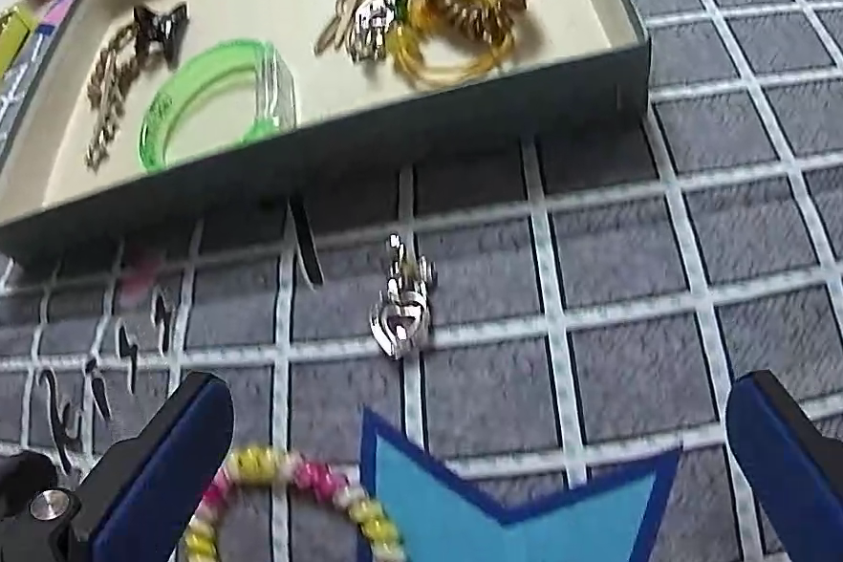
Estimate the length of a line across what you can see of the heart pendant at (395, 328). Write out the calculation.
Actual span ≈ 2.0 cm
Opposite edges: (383, 352), (414, 295)
Span in pixels = √((414 − 383)² + (352 − 295)²) = 65 px
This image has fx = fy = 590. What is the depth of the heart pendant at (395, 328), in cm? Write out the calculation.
Depth = focal length × actual span ÷ span in pixels = 590 × 2.0 ÷ 65 = 18.2 cm
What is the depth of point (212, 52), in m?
0.238
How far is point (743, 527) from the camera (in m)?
0.125
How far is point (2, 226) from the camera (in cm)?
18.9
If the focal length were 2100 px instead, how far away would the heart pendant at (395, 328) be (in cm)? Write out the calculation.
Depth = focal length × actual span ÷ span in pixels = 2100 × 2.0 ÷ 65 = 64.6 cm
